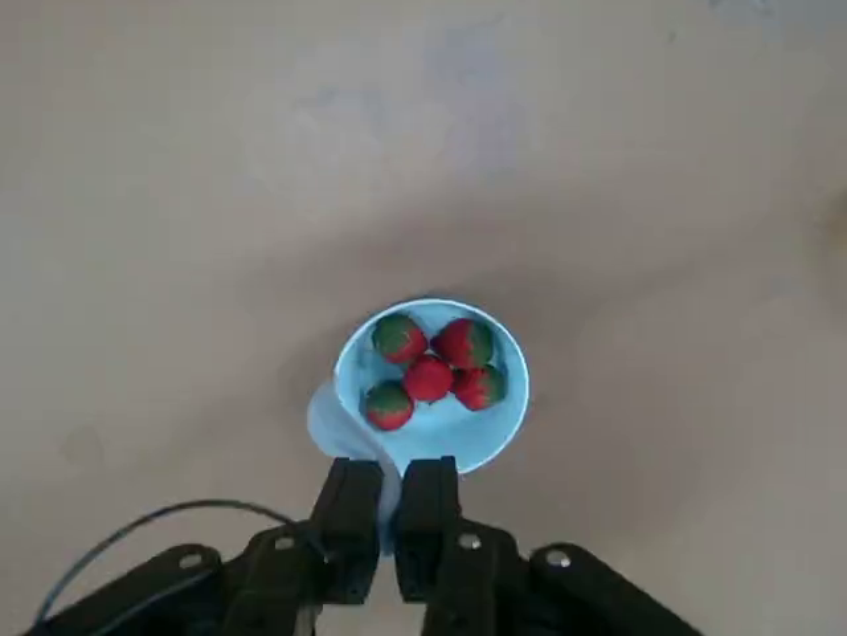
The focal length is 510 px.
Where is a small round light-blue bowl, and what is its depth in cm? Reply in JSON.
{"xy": [442, 429], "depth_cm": 35.7}
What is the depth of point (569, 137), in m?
0.32
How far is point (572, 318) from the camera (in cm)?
35.3
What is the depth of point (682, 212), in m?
0.34
